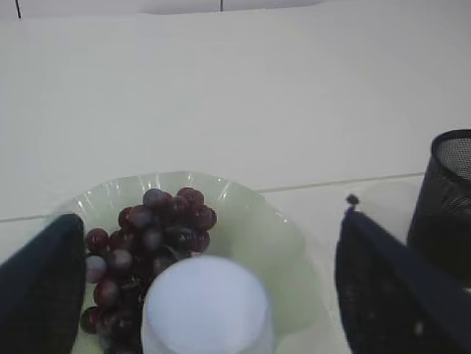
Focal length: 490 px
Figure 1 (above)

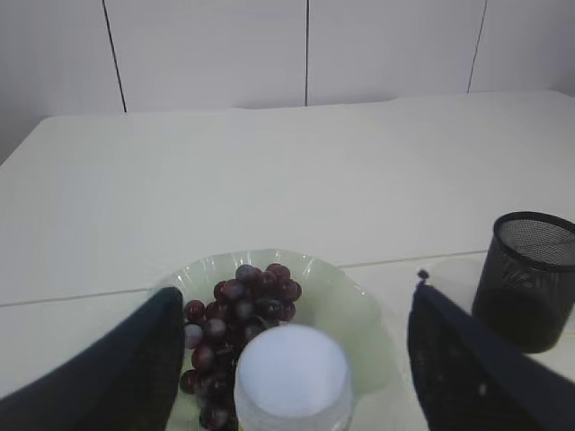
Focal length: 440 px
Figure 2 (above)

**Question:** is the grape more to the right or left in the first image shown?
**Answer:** Left

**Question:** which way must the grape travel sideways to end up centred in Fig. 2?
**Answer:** Right

